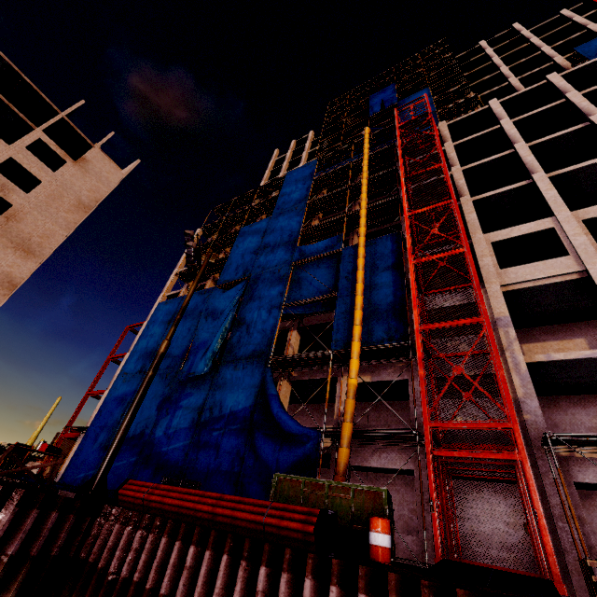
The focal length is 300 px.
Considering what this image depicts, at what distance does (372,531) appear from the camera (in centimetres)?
774

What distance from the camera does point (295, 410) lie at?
70.8 feet

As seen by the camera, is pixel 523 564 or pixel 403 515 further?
pixel 403 515

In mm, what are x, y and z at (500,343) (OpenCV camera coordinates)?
(9255, 2073, 13680)

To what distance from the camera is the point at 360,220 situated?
20.6 meters

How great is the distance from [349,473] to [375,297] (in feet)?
28.9

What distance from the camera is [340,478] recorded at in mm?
10383

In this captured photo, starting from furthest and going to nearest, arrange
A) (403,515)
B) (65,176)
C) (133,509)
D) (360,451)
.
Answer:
1. (65,176)
2. (403,515)
3. (360,451)
4. (133,509)

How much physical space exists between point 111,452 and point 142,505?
8.54ft

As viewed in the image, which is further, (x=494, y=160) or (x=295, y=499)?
(x=494, y=160)

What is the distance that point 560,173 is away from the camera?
17953mm

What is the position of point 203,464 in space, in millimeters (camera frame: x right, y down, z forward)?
(-4909, 8585, 15477)

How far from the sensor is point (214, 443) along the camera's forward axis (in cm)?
1595

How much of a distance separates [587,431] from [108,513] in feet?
62.8

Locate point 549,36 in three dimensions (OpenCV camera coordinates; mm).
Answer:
(30319, -31556, 36000)

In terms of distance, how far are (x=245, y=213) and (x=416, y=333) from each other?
88.9 feet

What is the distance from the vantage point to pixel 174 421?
728 inches

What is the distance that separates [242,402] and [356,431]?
6.93 meters

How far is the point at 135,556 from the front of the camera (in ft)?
24.3

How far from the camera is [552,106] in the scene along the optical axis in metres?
21.9

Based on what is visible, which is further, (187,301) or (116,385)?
(116,385)

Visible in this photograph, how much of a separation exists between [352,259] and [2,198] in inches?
1273

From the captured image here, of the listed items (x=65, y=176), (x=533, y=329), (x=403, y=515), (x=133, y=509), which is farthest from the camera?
(x=65, y=176)
